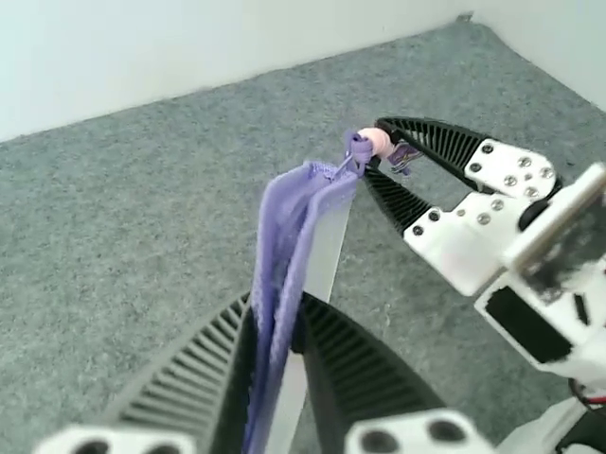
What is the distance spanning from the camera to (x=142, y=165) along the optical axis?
0.492 meters

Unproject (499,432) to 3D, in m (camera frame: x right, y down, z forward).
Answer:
(0.158, 0.163, 0.342)

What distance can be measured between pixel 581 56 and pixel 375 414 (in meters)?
0.718

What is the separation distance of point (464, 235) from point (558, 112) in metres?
0.567

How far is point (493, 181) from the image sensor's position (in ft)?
0.746

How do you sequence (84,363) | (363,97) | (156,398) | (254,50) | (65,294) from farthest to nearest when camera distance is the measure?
(363,97) → (254,50) → (65,294) → (84,363) → (156,398)

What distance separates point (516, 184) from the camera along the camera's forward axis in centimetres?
21.9

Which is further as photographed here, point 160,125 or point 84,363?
point 160,125

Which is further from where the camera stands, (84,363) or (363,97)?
(363,97)

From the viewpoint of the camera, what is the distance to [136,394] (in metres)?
0.085

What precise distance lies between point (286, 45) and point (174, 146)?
0.195 m

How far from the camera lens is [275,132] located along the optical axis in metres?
0.556

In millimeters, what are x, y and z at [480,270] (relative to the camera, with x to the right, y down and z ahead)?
(90, 21, 214)

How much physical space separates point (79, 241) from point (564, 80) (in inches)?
27.53

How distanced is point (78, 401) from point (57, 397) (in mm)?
16

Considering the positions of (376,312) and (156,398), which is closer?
(156,398)

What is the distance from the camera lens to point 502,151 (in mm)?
234

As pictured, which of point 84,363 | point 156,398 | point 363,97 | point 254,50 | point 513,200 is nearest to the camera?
point 156,398

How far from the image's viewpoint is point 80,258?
1.327 ft

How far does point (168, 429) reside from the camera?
7.6 cm

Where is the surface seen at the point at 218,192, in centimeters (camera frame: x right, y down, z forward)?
(-9.3, -4.0, 47.8)

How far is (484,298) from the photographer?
0.212m

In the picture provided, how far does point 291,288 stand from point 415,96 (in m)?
0.595
